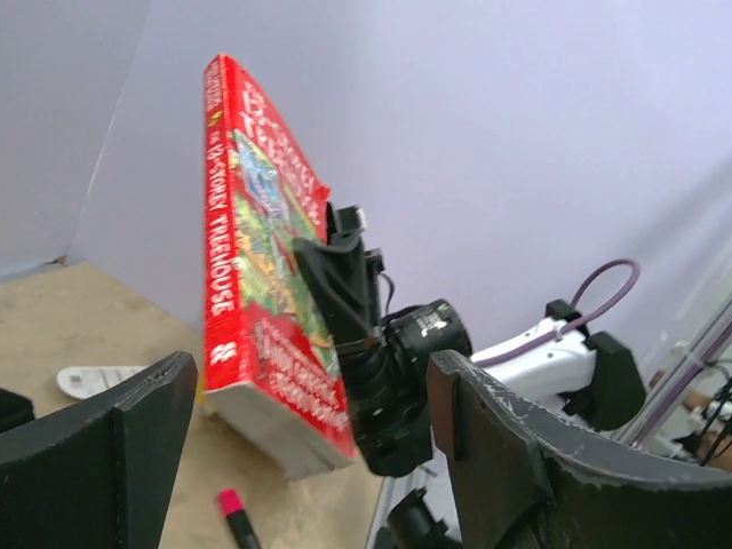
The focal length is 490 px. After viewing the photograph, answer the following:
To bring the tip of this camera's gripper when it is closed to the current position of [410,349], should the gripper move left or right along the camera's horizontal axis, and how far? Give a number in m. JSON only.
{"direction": "right", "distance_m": 0.049}

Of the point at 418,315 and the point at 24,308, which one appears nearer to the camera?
the point at 418,315

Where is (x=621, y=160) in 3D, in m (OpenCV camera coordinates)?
(0.388, -0.173, 0.763)

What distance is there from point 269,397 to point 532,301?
28.80 inches

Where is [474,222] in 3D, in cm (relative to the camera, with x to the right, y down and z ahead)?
(17.6, -8.5, 81.4)

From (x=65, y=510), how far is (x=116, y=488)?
18 mm

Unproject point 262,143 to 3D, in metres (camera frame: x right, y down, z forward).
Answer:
(-0.055, -0.069, 0.257)

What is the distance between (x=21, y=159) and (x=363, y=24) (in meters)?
0.573

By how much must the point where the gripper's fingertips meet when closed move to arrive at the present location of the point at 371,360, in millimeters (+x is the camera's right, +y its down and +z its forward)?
(18, 32, 185)

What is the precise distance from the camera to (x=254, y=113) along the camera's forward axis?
0.262 meters

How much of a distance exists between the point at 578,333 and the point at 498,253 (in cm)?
33.3

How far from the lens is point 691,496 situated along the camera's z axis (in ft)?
0.147

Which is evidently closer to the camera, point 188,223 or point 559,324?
point 559,324

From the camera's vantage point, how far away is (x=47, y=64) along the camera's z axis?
688 millimetres

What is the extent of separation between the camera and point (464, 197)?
0.808m

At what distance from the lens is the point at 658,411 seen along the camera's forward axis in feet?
2.450

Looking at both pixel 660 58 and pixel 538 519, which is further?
pixel 660 58

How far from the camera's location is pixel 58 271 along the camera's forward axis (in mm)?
871

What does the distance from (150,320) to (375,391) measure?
65.4cm

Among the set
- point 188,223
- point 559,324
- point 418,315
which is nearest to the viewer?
point 418,315

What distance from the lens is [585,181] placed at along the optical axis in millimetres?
777

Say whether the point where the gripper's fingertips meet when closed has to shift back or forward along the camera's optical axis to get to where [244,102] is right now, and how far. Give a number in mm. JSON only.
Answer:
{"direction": "forward", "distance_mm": 107}

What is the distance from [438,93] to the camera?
30.74 inches

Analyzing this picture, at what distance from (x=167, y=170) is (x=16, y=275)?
1.052 ft

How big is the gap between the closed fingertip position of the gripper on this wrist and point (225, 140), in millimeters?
125

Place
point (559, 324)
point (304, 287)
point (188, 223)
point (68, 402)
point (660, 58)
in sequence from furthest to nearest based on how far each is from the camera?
point (188, 223)
point (660, 58)
point (68, 402)
point (559, 324)
point (304, 287)

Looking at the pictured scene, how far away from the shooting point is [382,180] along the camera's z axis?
82.2 centimetres
